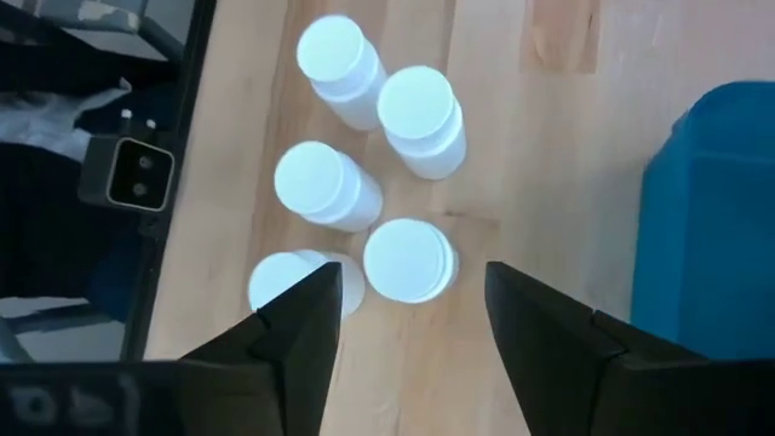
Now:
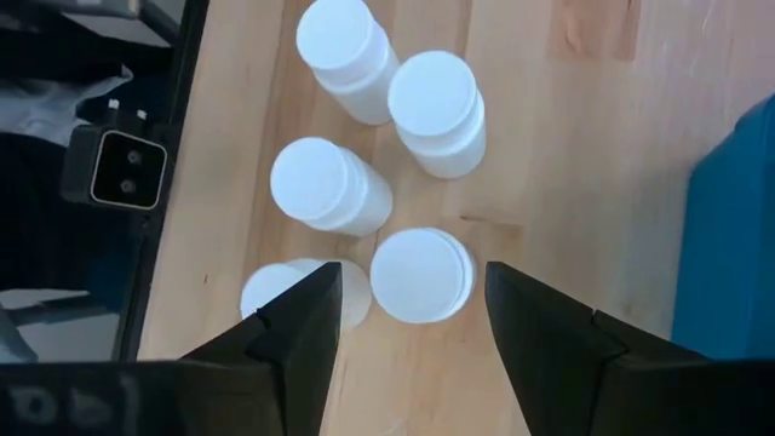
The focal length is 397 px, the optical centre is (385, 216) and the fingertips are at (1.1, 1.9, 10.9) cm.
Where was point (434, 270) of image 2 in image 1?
[420, 254]
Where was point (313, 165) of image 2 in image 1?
[312, 165]
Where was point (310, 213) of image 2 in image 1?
[310, 208]
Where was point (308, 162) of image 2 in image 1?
[308, 163]
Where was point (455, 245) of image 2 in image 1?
[439, 236]
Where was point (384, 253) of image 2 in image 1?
[376, 240]
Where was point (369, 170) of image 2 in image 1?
[361, 171]
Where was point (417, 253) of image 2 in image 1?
[405, 240]
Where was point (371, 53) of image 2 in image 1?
[362, 68]
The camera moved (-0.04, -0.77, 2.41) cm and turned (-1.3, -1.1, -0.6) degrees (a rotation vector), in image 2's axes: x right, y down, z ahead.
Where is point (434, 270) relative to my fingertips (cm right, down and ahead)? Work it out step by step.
In image 1: (420, 254)
Lens distortion: small
Corrected for the turn = (420, 254) rotated by (1.3, 1.1, 0.6) degrees = (427, 245)
Parallax in y = 245 - 270 = -25 px
Pixels from centre = 245 - 216 = 29 px
Depth = (focal length × move down - pixels from centre × move ahead) / parallax = (397 × (-0.77) - 29 × 2.41) / (-25) = (-305.69 - 69.89) / (-25) = -375.58 / (-25) = 15.0 cm
Right of the camera = (x - centre x) × depth / focal length = (434 - 385) × 15.0 / 397 = 1.9 cm
Down from the camera = (y - centre y) × depth / focal length = (270 - 216) × 15.0 / 397 = 2.0 cm
From the fingertips = (right, down, depth) - fingertips = (1.9, 2.0, 15.0) - (1.1, 1.9, 10.9) = (0.8, 0.1, 4.1) cm
Between the fingers? no
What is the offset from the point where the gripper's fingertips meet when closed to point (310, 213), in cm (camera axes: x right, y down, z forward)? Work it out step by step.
In image 1: (310, 208)
Lens distortion: small
Corrected for the turn = (310, 208) rotated by (1.3, 1.1, 0.6) degrees = (318, 198)
Parallax in y = 198 - 213 = -15 px
Pixels from centre = 198 - 216 = -18 px
Depth = (focal length × move down - pixels from centre × move ahead) / parallax = (397 × (-0.77) - (-18) × 2.41) / (-15) = (-305.69 - (-43.38)) / (-15) = -262.31 / (-15) = 17.5 cm
Right of the camera = (x - centre x) × depth / focal length = (310 - 385) × 17.5 / 397 = -3.3 cm
Down from the camera = (y - centre y) × depth / focal length = (213 - 216) × 17.5 / 397 = -0.1 cm
From the fingertips = (right, down, depth) - fingertips = (-3.3, -0.1, 17.5) - (1.1, 1.9, 10.9) = (-4.4, -2.0, 6.6) cm
Between the fingers? no
